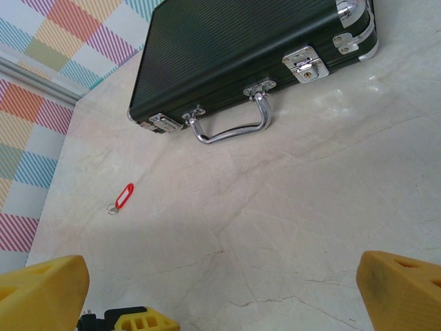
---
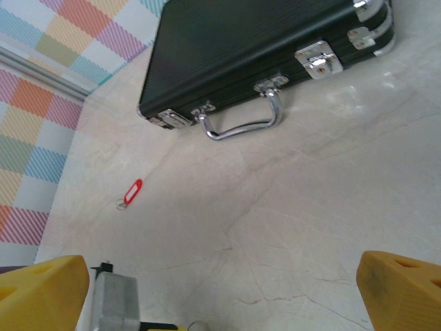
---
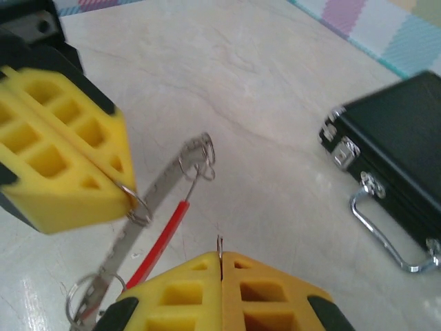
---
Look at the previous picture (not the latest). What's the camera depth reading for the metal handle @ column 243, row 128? Depth: 11.7 inches.
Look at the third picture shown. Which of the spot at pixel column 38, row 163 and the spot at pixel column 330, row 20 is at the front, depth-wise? The spot at pixel column 38, row 163 sits closer.
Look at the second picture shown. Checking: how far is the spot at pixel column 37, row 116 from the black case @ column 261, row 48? Around 30.6 inches.
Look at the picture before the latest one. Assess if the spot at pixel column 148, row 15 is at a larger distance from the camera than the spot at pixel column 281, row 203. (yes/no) Yes
